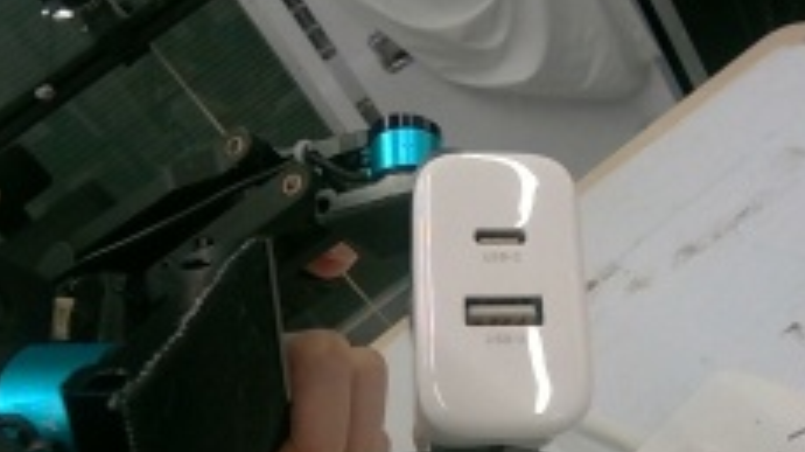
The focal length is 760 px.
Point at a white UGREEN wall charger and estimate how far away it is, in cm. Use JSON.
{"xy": [498, 243], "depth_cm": 11.9}
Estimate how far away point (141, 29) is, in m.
1.107
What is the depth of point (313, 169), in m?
0.164
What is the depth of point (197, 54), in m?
1.962
